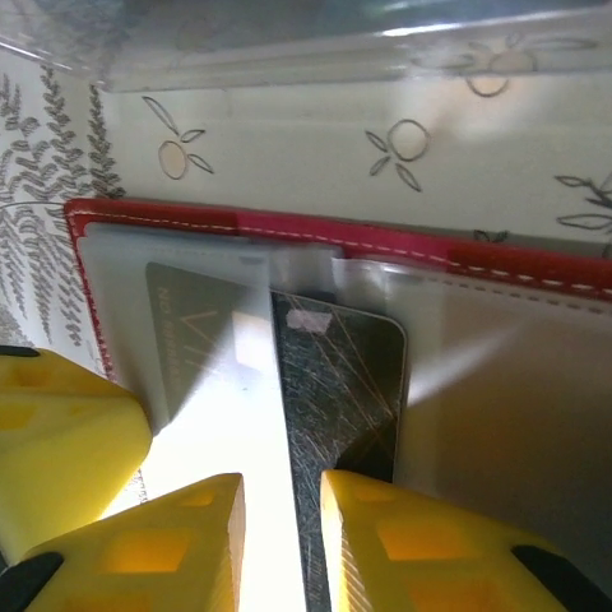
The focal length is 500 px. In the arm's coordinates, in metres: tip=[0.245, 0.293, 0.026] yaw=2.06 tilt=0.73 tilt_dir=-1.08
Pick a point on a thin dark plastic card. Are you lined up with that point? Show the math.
Thin dark plastic card: pixel (346, 364)
Spot straight below the gripper: (314, 469)
Error right in the picture ≈ 0.005 m
Error up in the picture ≈ 0.027 m
Picture right, in the arm's axes = (cos(yaw), sin(yaw)) = (cos(2.06), sin(2.06)) = (-0.470, 0.883)
Picture up, in the arm's axes = (-sin(yaw), cos(yaw)) = (-0.883, -0.470)
Move = error right * picture right + error up * picture up = 0.005 * (-0.470, 0.883) + 0.027 * (-0.883, -0.470) = (-0.026, -0.008) m
Target = tip + move = (0.245, 0.293) + (-0.026, -0.008) = (0.219, 0.285) m
Distance to move = sqrt((-0.026)^2 + (-0.008)^2) = 0.027 m
Lined up (within 0.02 m)? 0.027 >= 0.02, so no
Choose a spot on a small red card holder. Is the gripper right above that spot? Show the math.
Small red card holder: pixel (416, 246)
Spot straight below the gripper: (314, 469)
Error right in the picture ≈ 0.015 m
Error up in the picture ≈ 0.049 m
Picture right, in the arm's axes = (cos(yaw), sin(yaw)) = (cos(2.06), sin(2.06)) = (-0.470, 0.883)
Picture up, in the arm's axes = (-sin(yaw), cos(yaw)) = (-0.883, -0.470)
Move = error right * picture right + error up * picture up = 0.015 * (-0.470, 0.883) + 0.049 * (-0.883, -0.470) = (-0.050, -0.010) m
Target = tip + move = (0.245, 0.293) + (-0.050, -0.010) = (0.195, 0.283) m
Distance to move = sqrt((-0.050)^2 + (-0.010)^2) = 0.051 m
Lined up (within 0.02 m)? 0.051 >= 0.02, so no
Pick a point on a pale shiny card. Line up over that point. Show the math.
Pale shiny card: pixel (202, 334)
Spot straight below the gripper: (314, 469)
Error right in the picture ≈ -0.029 m
Error up in the picture ≈ 0.021 m
Picture right, in the arm's axes = (cos(yaw), sin(yaw)) = (cos(2.06), sin(2.06)) = (-0.470, 0.883)
Picture up, in the arm's axes = (-sin(yaw), cos(yaw)) = (-0.883, -0.470)
Move = error right * picture right + error up * picture up = -0.029 * (-0.470, 0.883) + 0.021 * (-0.883, -0.470) = (-0.005, -0.035) m
Target = tip + move = (0.245, 0.293) + (-0.005, -0.035) = (0.240, 0.258) m
Distance to move = sqrt((-0.005)^2 + (-0.035)^2) = 0.035 m
Already lined up (within 0.02 m)? 0.035 >= 0.02, so no
